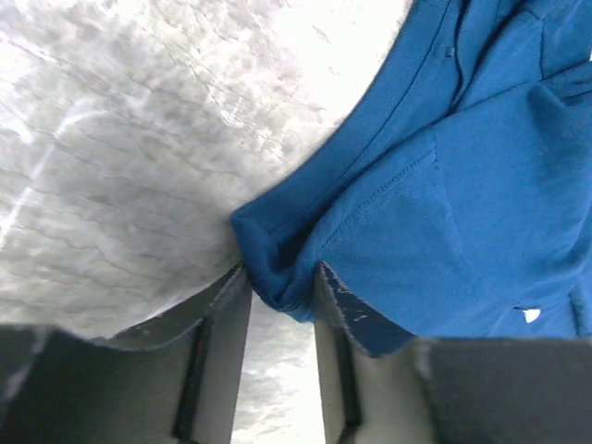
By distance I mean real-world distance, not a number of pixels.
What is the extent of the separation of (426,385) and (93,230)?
11.2 centimetres

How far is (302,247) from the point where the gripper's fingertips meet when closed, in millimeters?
14

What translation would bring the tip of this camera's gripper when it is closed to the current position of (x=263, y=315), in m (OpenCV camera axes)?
(-0.009, 0.025, 0.019)

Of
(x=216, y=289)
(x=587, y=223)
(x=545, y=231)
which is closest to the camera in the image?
(x=216, y=289)

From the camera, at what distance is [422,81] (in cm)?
15.8

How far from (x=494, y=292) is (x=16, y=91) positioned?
27.4 centimetres

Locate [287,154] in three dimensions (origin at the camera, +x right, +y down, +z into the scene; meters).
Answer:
(-0.003, -0.027, 0.142)

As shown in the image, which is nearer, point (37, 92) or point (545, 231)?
point (37, 92)

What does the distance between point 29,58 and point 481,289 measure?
25.7 cm

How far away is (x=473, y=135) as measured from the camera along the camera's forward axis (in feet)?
0.603

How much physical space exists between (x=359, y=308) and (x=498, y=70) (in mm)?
148

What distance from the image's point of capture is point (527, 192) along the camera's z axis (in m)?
0.227

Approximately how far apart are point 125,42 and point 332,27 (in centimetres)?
7.2

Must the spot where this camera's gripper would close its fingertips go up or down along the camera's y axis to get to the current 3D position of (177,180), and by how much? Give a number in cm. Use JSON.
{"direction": "up", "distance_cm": 3.2}

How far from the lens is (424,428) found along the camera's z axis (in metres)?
0.033

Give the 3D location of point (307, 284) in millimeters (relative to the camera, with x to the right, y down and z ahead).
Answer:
(5, 25, 154)

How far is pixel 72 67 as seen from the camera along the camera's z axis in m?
0.095

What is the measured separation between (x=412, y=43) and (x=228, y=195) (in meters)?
0.100

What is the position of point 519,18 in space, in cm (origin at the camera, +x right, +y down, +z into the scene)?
(10.2, -9.3, 16.2)

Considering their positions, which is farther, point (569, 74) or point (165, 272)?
point (569, 74)

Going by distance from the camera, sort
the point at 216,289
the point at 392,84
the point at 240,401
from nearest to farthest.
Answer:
1. the point at 216,289
2. the point at 392,84
3. the point at 240,401

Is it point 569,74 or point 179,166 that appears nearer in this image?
point 179,166

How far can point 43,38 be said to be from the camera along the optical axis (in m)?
0.090

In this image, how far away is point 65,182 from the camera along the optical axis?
4.11 inches

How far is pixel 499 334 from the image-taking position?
1.021 feet

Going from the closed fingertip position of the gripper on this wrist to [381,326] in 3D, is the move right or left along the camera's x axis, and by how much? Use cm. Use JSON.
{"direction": "right", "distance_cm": 2.5}

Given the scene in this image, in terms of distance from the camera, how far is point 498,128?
7.52 inches
